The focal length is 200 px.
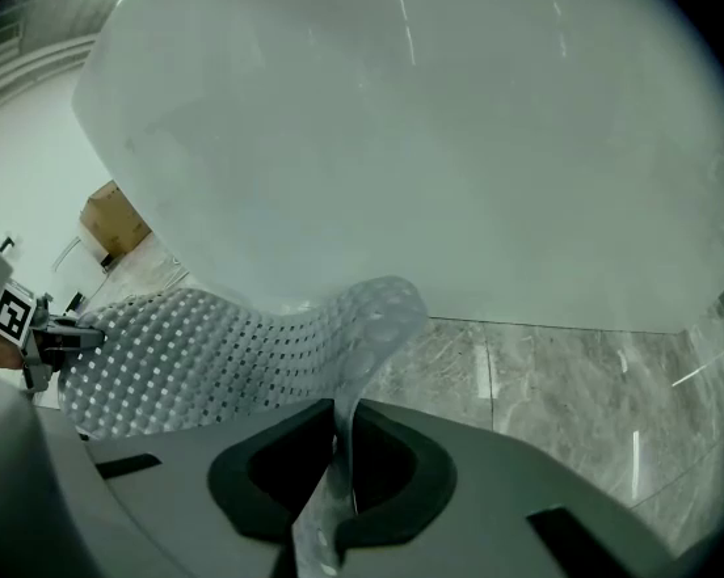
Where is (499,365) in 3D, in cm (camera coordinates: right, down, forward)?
(21.4, 11.4, 26.6)

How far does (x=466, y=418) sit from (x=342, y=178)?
32.9 cm

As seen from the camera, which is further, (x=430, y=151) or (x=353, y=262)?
(x=353, y=262)

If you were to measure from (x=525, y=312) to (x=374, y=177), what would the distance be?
1.010 feet

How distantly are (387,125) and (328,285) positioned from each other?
24.1 cm

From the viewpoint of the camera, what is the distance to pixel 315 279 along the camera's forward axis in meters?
0.321

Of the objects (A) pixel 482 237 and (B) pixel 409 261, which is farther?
(B) pixel 409 261

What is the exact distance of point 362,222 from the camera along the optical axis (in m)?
0.220

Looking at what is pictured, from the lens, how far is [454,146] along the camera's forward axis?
14.0 centimetres

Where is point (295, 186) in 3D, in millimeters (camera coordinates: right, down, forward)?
(-70, -113, 196)

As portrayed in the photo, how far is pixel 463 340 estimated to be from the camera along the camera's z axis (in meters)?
0.301

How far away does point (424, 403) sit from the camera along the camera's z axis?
248 millimetres

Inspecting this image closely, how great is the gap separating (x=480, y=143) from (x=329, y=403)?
0.715 feet

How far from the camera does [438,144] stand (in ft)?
0.466

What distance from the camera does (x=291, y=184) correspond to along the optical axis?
0.194 metres

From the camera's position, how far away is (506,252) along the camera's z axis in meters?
0.207

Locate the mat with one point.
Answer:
(198, 355)

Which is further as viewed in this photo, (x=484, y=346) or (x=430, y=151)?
(x=484, y=346)
